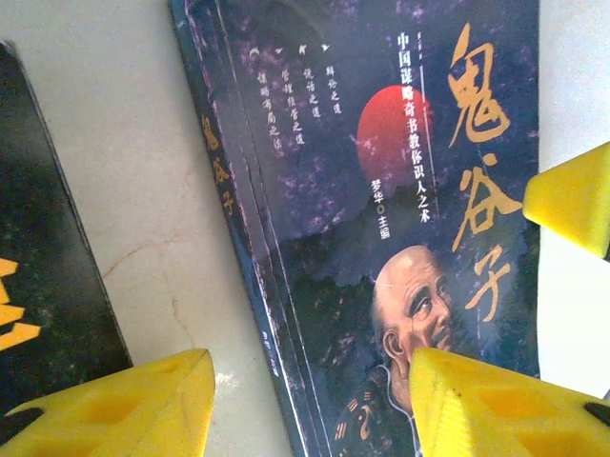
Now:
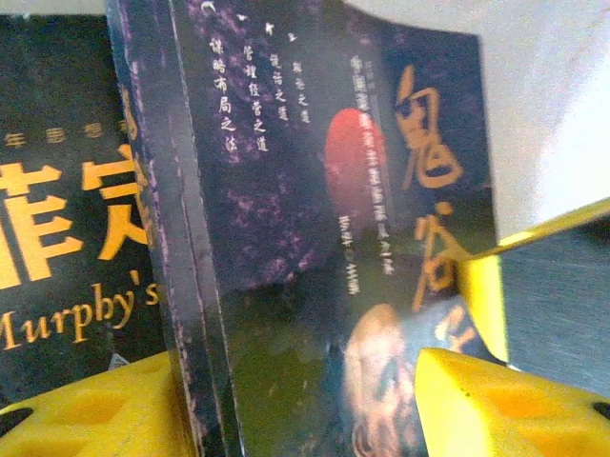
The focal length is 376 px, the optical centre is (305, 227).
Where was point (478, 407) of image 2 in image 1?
on the gripper
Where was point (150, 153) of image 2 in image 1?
moved
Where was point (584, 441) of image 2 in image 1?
on the gripper
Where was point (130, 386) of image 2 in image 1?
on the gripper
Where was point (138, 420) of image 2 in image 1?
on the gripper
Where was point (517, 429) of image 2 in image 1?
on the gripper
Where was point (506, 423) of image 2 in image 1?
on the gripper
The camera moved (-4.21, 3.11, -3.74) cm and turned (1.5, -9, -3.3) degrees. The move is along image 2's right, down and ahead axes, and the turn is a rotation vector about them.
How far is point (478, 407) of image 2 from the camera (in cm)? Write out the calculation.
Same point in image 1: it moves with the camera, so can't triangulate
Depth ≈ 6.2 cm
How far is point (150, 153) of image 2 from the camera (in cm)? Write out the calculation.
Same point in image 1: it moved, so can't triangulate
Depth ≈ 6.9 cm
